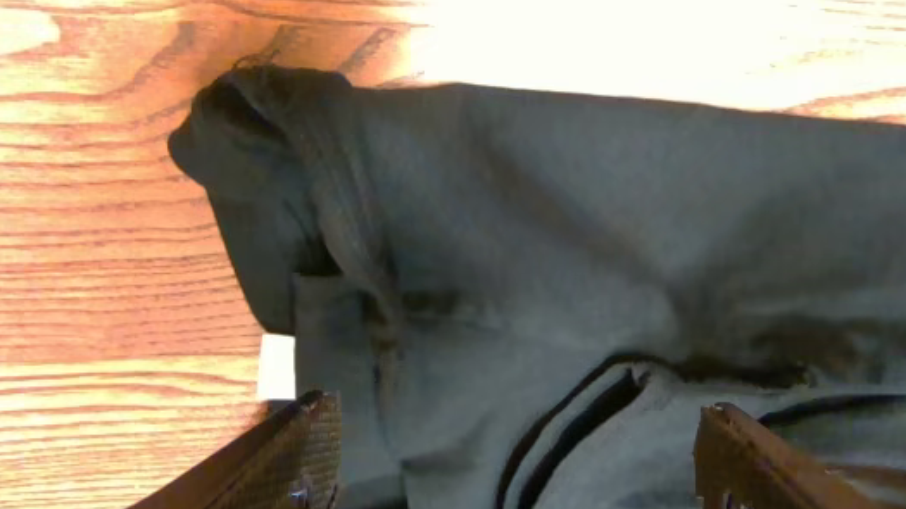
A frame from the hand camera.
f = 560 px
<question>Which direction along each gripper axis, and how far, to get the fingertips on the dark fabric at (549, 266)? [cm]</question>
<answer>right 1.0 cm; down 3.5 cm; forward 11.2 cm</answer>
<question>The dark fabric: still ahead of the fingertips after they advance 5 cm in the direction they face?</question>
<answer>yes</answer>
